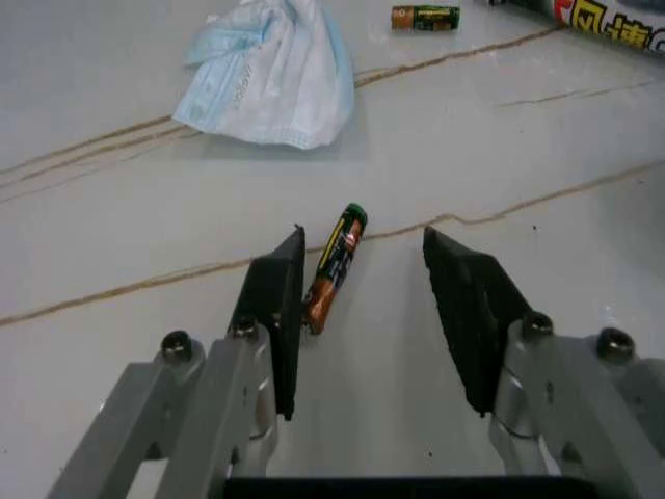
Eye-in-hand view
Check whether the distance from the camera to the surface at 626,30 exceeds 9 cm. Return a boolean.
=> true
how far is it the surface at 201,125 to the surface at 454,27
Answer in cm. Leave out the unit.
=> 15.0
How far back from the lens is the surface at 600,30 in cm? Leave out the unit.
=> 18.4
